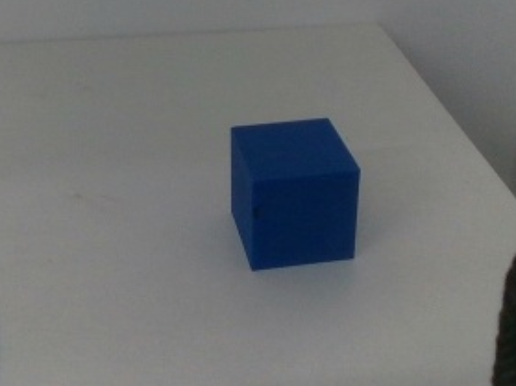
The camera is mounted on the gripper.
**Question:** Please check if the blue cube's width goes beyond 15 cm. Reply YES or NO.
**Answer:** NO

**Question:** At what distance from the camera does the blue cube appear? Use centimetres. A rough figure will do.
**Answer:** 39

